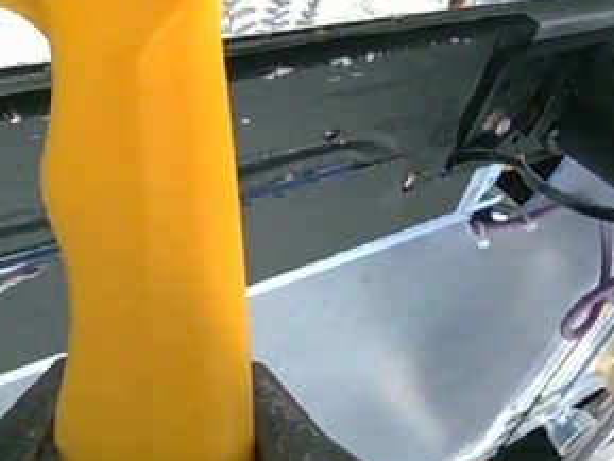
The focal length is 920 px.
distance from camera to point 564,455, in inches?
Its depth is about 54.3 inches.
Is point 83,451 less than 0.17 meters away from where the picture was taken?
yes
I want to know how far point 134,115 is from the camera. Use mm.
Close to 106 millimeters.
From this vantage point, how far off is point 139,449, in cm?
Depth: 9.9 centimeters.
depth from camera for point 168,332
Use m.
Estimated at 0.103 meters.
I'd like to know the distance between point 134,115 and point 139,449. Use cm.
About 3.8 centimeters.
